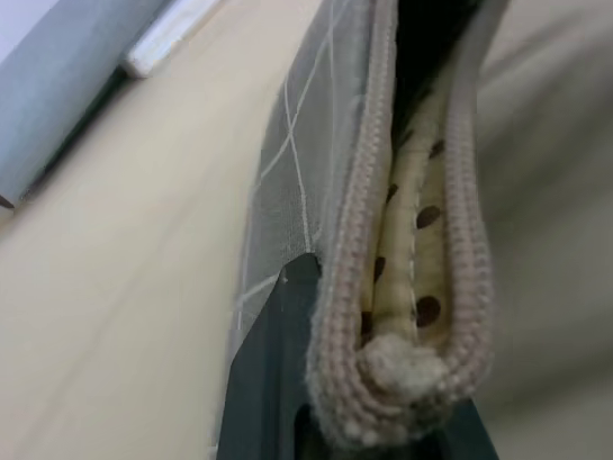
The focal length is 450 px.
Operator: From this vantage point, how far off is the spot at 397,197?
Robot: around 2.6 inches
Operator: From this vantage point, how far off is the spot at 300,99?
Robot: around 4.8 inches
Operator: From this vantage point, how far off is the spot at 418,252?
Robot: around 2.5 inches
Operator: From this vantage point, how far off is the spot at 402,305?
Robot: around 2.4 inches
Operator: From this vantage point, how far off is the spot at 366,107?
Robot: around 2.8 inches
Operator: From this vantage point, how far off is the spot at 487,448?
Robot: around 2.3 inches
